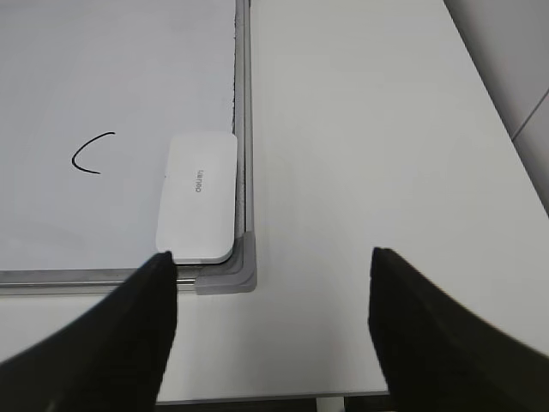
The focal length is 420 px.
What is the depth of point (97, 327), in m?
0.08
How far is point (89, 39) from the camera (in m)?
0.52
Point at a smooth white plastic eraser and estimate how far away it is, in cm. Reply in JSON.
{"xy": [195, 229], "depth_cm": 33.4}
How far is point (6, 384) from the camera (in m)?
0.06
